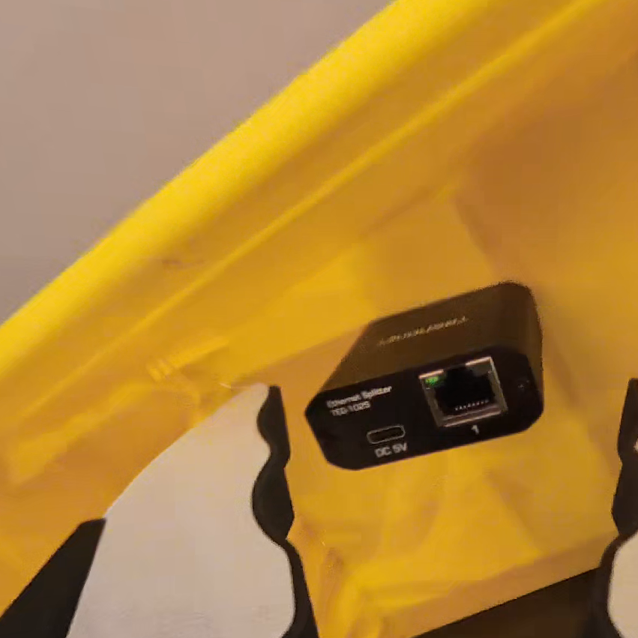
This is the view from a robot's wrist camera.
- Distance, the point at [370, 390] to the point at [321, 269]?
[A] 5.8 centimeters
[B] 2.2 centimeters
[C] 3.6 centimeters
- A
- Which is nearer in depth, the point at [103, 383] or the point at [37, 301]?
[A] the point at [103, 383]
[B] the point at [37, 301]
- B
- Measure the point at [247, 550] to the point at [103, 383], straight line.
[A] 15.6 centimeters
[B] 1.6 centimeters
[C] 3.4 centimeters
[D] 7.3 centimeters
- D
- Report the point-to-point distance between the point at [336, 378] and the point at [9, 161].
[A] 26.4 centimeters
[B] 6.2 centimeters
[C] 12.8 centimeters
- C
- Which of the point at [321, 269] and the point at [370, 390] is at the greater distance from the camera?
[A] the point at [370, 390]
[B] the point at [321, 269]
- B
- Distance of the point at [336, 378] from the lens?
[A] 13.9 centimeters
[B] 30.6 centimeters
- A
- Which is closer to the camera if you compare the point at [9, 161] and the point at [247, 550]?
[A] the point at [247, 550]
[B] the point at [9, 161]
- A
